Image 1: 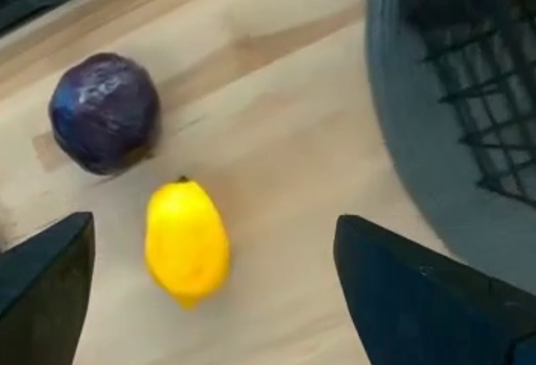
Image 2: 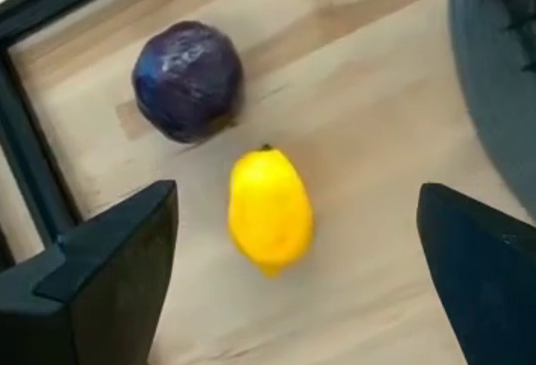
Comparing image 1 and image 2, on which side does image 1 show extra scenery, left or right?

Right

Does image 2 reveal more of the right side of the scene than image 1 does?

No

